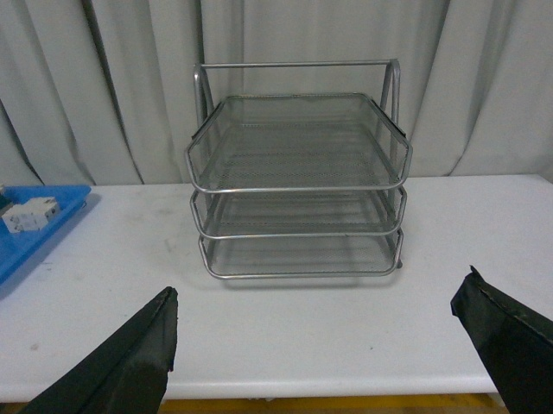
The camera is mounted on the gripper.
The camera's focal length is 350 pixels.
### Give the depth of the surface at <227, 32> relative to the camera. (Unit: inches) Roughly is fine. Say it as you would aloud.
Twenty-two inches.

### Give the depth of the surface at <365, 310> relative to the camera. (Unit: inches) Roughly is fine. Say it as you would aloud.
Seventeen inches.

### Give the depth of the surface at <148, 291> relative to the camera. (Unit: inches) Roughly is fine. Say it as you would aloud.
Nineteen inches.

